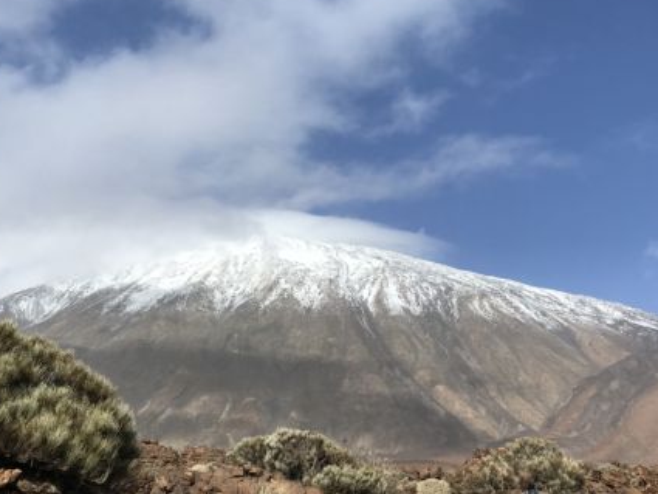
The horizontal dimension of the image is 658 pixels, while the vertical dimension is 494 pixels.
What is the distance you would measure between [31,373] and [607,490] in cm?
1689

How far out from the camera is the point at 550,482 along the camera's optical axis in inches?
809

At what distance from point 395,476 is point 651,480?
8225 mm

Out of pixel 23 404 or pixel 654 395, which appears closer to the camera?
pixel 23 404

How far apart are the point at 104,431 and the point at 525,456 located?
1607 centimetres

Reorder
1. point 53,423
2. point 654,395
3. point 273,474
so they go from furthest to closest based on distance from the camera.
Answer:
1. point 654,395
2. point 273,474
3. point 53,423

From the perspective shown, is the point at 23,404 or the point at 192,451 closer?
the point at 23,404

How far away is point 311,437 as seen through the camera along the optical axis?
1835cm

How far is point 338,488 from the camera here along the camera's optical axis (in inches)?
605

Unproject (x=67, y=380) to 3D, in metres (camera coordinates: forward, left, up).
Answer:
(11.48, 3.99, -2.04)

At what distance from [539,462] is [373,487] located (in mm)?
7618

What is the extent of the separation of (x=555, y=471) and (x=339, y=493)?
8.73 metres

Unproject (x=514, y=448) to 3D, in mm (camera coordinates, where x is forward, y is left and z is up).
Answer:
(23532, -6020, -6519)

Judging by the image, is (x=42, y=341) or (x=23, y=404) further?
(x=42, y=341)

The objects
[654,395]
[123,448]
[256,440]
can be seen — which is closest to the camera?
[123,448]

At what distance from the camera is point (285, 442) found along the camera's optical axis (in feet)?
59.5

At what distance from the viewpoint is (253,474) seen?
46.2ft

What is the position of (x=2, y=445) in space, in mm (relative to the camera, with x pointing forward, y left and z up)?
(8861, 3836, -2335)

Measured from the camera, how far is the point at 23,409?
30.7ft

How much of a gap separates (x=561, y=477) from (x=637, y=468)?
20.1 feet

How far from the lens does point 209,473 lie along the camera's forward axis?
13.4 metres

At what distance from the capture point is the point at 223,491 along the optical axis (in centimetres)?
1284

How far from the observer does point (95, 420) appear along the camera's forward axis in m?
10.0
